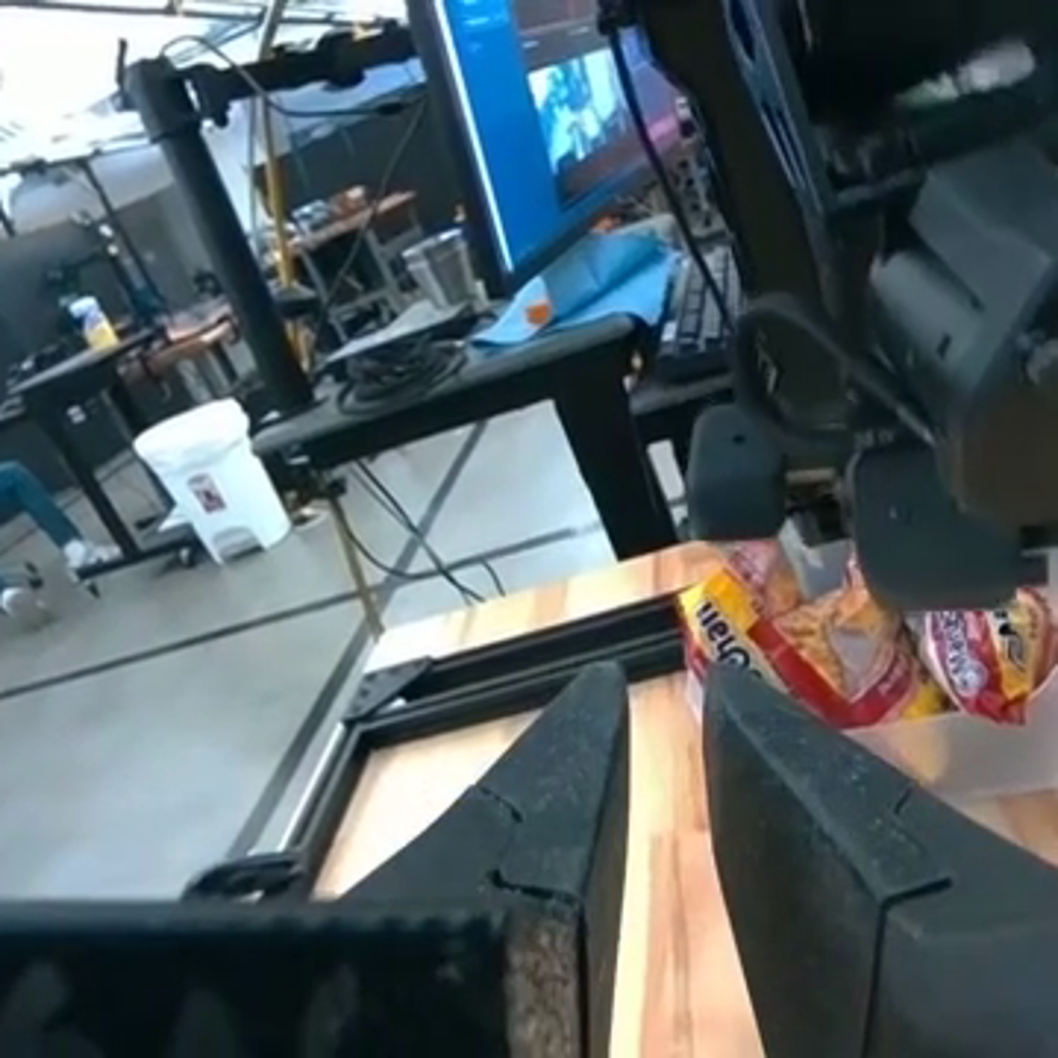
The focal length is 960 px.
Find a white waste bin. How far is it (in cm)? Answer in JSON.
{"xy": [195, 451], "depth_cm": 378.0}
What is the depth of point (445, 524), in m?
3.35
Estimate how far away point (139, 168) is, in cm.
475.3
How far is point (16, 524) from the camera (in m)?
4.40
